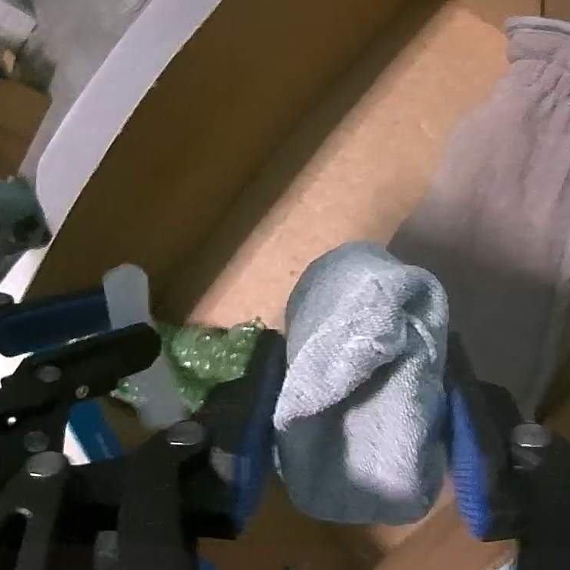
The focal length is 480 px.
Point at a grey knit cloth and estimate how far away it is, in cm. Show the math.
Pixel: (360, 407)
Edge pixels: (284, 381), (441, 384)
Apparent span = √((441 − 284)² + (384 − 381)²) = 157 px
Physical span ≈ 3.5 cm
Depth = focal length × physical span ÷ apparent span = 480 × 3.5 ÷ 157 = 10.7 cm
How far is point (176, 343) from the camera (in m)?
0.254
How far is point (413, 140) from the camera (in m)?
0.264
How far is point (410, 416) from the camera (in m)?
0.099
